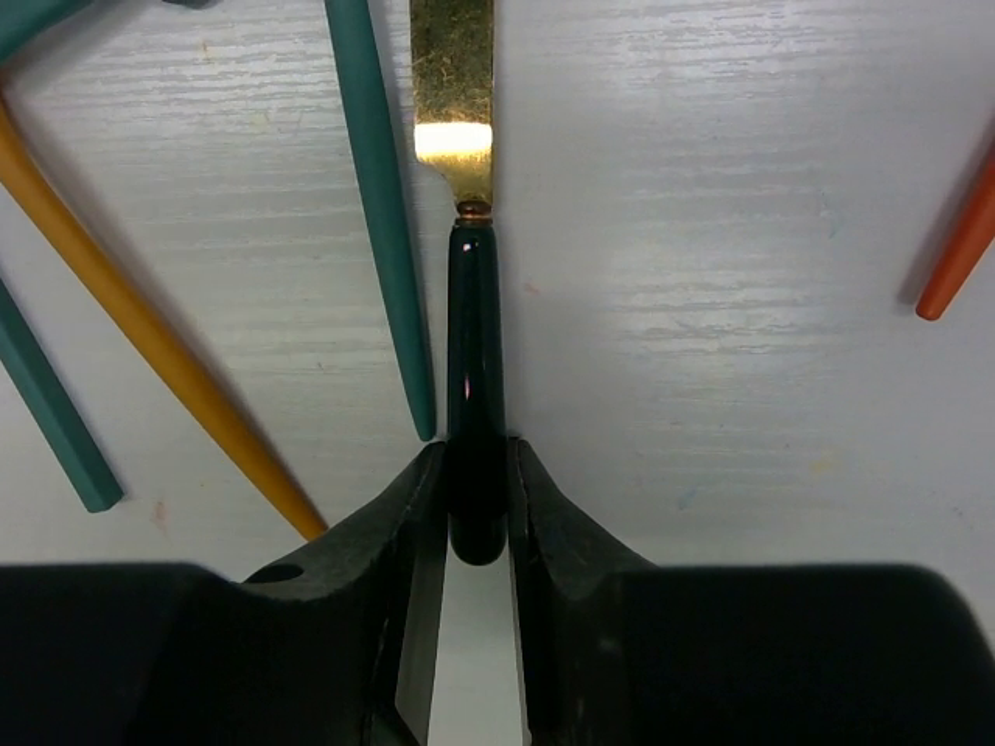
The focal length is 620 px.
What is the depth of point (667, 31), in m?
0.115
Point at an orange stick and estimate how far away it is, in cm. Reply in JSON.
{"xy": [181, 372], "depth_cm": 14.0}
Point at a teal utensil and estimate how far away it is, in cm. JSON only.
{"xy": [353, 42], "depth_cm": 11.3}
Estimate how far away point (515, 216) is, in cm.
12.9
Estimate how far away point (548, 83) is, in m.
0.119
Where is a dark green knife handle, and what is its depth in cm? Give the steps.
Location: (474, 451)
Edges: (475, 221), (475, 563)
Size in the image = 563 - 221 = 342 px
Actual size ≈ 8.0 cm
Distance = focal length · actual size / size in the image = 620 · 8.0 / 342 = 14.5 cm
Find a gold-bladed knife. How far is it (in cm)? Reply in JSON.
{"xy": [451, 30], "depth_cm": 11.4}
